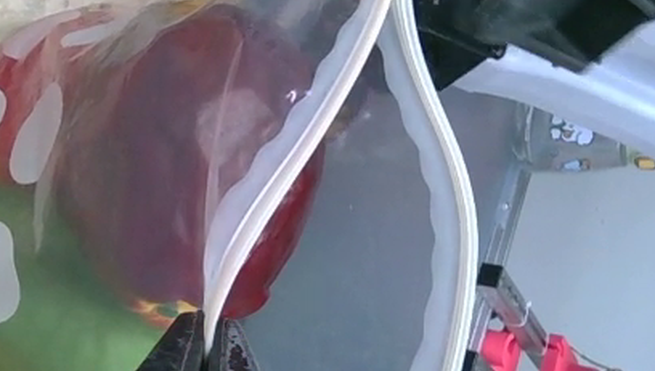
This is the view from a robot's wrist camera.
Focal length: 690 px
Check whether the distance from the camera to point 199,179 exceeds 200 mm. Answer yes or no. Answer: no
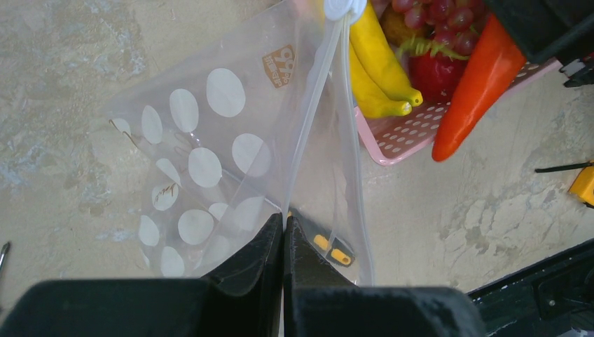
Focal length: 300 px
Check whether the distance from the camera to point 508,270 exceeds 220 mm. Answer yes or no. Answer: yes
